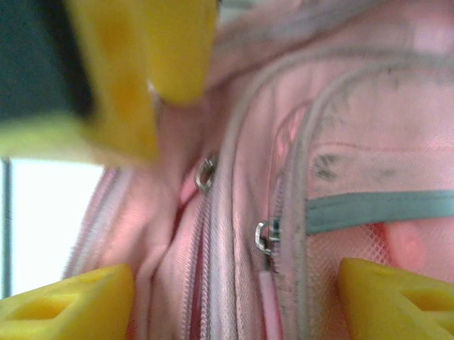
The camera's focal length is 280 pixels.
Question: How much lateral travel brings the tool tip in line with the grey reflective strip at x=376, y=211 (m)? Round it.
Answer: 0.05 m right

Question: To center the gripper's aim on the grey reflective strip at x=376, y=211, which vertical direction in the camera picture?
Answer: up

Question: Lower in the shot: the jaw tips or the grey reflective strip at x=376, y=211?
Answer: the jaw tips

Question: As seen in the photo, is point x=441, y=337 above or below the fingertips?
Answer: below

